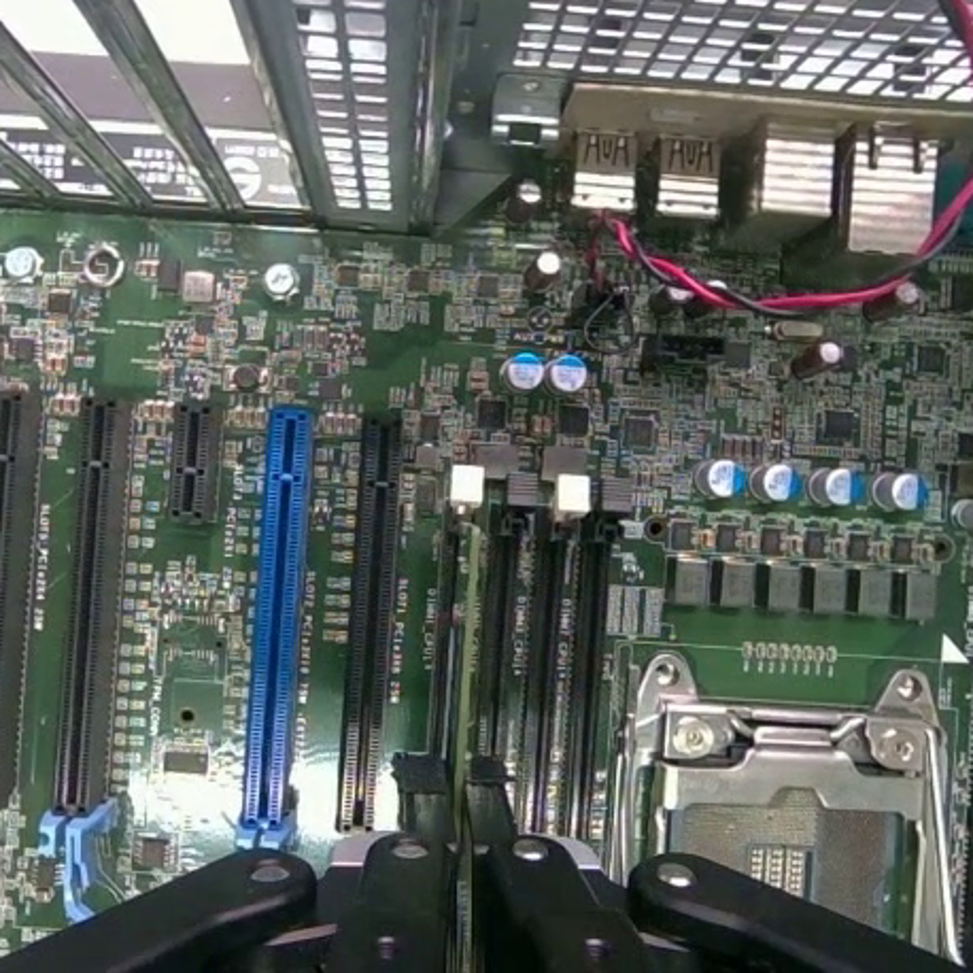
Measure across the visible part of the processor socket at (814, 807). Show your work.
Physical span ~ 7.4 cm
Edge pixels: (614, 793), (944, 816)
Span in the image = sqrt((944 - 614)**2 + (816 - 793)**2) = 331 px
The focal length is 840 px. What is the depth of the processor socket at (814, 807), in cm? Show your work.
Depth = focal length * physical span / span in the image = 840 * 7.4 / 331 = 18.8 cm
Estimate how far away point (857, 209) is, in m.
0.16
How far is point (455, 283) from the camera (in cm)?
19.0
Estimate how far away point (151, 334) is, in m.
0.19
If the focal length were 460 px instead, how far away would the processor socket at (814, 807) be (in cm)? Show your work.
Depth = focal length * physical span / span in the image = 460 * 7.4 / 331 = 10.3 cm
